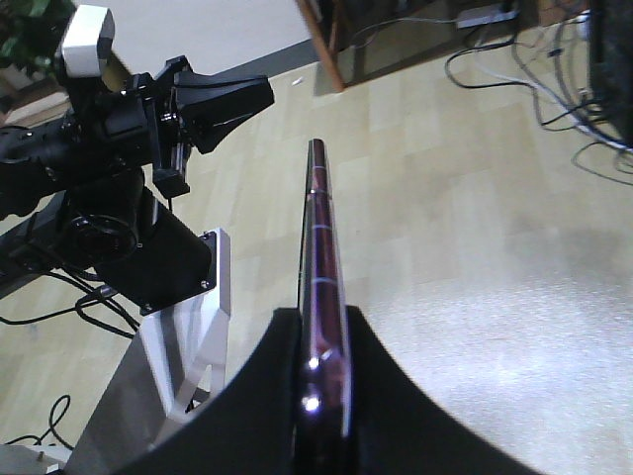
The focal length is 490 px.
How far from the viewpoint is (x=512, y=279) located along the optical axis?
3.972 ft

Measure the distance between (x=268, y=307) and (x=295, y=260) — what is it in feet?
0.564

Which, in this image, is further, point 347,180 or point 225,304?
point 347,180

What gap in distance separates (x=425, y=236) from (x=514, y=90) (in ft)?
1.921

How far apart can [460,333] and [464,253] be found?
0.754ft

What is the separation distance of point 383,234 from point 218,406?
1.418 meters

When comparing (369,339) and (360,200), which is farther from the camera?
(360,200)

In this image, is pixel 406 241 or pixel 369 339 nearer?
pixel 369 339

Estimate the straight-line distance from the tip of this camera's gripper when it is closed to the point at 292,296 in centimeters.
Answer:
134.8

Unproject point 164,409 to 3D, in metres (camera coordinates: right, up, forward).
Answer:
(-0.157, -0.197, 0.509)

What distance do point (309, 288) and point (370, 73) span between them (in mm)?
2024

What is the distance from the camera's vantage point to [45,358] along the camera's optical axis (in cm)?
177.8

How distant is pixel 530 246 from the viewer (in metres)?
1.215

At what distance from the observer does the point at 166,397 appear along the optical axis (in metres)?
0.516

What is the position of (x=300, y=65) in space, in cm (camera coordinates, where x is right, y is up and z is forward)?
(-7.3, 72.2, 227.0)

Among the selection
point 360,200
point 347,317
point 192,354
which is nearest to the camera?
point 347,317

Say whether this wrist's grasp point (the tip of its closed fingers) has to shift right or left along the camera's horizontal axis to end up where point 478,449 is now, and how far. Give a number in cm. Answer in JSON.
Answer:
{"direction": "right", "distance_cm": 1.7}

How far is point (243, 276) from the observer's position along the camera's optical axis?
5.218 feet

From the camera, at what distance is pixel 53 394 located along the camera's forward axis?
5.325ft

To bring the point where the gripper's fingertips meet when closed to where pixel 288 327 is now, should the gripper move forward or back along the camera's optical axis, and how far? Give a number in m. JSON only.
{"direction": "back", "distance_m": 0.020}

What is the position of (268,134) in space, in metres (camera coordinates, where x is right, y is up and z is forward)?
(-0.202, 0.370, 2.074)

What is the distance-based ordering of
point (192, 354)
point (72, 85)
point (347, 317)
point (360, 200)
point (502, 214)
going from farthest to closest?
point (360, 200)
point (502, 214)
point (192, 354)
point (72, 85)
point (347, 317)

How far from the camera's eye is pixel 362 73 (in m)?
2.066

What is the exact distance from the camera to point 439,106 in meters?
1.695

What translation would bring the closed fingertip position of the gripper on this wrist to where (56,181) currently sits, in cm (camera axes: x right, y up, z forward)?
(-20.4, 6.1, 26.6)

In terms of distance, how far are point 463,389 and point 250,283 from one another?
732 millimetres

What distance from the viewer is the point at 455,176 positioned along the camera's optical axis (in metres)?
1.457
